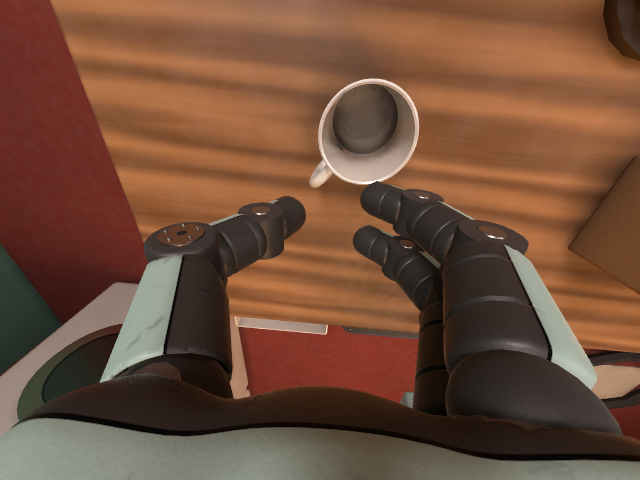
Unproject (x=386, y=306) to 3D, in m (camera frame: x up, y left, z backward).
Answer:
(-0.118, -0.118, -0.409)

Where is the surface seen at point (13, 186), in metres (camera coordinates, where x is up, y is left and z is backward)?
(0.277, 1.587, -1.196)

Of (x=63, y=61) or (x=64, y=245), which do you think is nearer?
(x=63, y=61)

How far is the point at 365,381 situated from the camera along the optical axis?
1.947 metres

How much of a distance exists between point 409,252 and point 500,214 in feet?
0.877

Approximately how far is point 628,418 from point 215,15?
3.756 m

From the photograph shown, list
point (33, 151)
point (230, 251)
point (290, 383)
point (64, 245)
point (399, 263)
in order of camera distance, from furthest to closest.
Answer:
point (290, 383) > point (64, 245) > point (33, 151) > point (399, 263) > point (230, 251)

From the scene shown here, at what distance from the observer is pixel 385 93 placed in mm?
237

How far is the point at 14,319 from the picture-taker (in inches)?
58.76

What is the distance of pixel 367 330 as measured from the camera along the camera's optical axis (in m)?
1.225

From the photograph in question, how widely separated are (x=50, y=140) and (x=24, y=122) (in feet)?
0.348

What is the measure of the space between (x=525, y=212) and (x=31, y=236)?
2231 millimetres

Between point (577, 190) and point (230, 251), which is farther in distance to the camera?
point (577, 190)

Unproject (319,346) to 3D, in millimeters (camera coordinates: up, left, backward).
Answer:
(-801, 4, -1738)

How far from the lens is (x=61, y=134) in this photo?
3.438ft

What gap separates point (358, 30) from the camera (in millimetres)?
223

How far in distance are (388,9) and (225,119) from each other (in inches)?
7.74

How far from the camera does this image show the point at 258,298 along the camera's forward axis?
1.369ft

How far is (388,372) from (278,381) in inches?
37.25

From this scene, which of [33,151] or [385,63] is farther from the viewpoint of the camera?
[33,151]

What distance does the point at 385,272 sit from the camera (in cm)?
14.2

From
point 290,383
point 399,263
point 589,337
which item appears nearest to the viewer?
point 399,263

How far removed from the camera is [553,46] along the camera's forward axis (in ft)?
0.725
